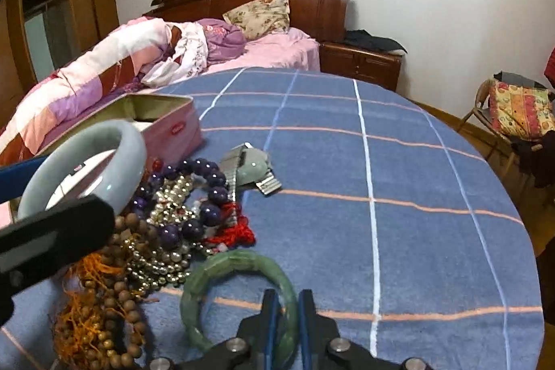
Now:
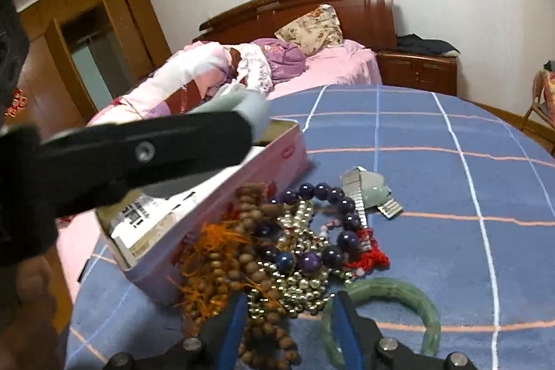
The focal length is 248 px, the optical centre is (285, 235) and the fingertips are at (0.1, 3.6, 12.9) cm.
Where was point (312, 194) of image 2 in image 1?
[190, 170]
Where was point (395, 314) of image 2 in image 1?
[255, 292]
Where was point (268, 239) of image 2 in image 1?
[141, 212]
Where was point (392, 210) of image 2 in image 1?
[270, 187]
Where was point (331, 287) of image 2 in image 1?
[194, 262]
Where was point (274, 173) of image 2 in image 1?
[161, 149]
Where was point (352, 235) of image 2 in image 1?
[214, 210]
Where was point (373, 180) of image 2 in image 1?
[257, 157]
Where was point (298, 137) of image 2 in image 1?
[191, 113]
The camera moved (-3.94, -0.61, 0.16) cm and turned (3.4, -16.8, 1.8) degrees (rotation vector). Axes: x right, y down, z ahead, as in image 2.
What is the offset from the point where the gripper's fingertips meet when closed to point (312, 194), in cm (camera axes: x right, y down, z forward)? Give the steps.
In image 1: (190, 170)
Lens distortion: too large to triangulate
Estimated depth ≈ 18.8 cm
Right of the camera = (x - centre x) × depth / focal length = (312 - 285) × 18.8 / 248 = 2.0 cm
Down from the camera = (y - centre y) × depth / focal length = (194 - 235) × 18.8 / 248 = -3.1 cm
From the fingertips = (right, down, depth) - fingertips = (2.0, -3.1, 18.8) - (0.1, 3.6, 12.9) = (1.9, -6.7, 5.9) cm
Between the fingers? no
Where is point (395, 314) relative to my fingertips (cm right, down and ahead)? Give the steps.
In image 1: (255, 292)
Lens distortion: too large to triangulate
Estimated depth ≈ 12.6 cm
Right of the camera ≈ 6.2 cm
Down from the camera ≈ 4.5 cm
From the fingertips = (right, down, depth) - fingertips = (6.2, 4.5, 12.6) - (0.1, 3.6, 12.9) = (6.1, 0.9, -0.3) cm
Between the fingers? no
